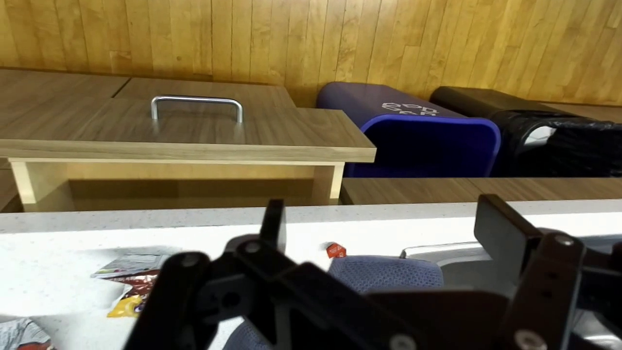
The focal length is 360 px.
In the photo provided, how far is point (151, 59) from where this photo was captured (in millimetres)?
1042

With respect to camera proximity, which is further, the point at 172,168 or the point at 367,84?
the point at 367,84

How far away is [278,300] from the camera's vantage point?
0.312 ft

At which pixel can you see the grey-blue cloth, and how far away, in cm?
[388, 273], 44.3 cm

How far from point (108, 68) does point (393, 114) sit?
834 mm

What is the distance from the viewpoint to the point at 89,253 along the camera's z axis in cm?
36.5

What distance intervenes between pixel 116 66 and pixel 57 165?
2.274ft

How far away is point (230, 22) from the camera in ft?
3.389

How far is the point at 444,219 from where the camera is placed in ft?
1.425

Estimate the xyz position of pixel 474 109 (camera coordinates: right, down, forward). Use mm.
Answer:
(457, -185, 1011)

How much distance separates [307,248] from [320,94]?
2.593ft

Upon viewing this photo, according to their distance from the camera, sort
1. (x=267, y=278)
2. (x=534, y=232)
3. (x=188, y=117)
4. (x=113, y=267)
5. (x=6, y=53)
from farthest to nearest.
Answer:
(x=6, y=53)
(x=188, y=117)
(x=113, y=267)
(x=534, y=232)
(x=267, y=278)

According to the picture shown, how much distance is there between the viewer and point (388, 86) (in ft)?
3.792

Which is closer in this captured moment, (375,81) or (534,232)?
(534,232)

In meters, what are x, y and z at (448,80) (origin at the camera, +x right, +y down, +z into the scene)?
(0.467, -0.325, 1.231)

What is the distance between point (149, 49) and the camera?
1.029 m

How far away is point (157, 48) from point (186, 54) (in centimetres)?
8.1

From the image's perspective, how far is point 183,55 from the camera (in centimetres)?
105.1
